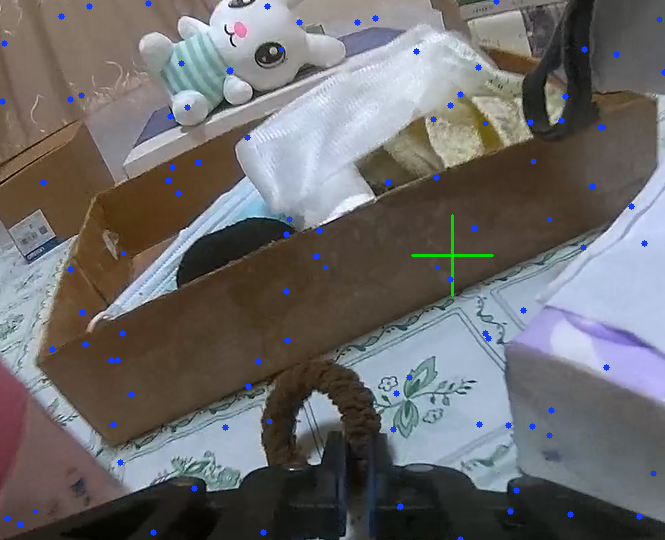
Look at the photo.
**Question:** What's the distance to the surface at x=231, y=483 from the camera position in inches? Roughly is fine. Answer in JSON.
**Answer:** {"value_in": 7}

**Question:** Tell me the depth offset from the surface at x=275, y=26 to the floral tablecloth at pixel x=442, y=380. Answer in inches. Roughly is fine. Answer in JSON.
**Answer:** {"value_in": -10}

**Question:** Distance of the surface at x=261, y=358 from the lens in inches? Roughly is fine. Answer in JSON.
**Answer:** {"value_in": 9}

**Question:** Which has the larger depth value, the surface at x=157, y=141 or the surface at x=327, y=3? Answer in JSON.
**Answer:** {"value": "surface at x=327, y=3"}

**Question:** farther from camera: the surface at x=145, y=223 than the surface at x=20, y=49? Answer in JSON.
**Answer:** {"value": false}

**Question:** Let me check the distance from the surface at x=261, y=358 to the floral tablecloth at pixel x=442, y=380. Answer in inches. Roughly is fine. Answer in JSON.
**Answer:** {"value_in": 3}

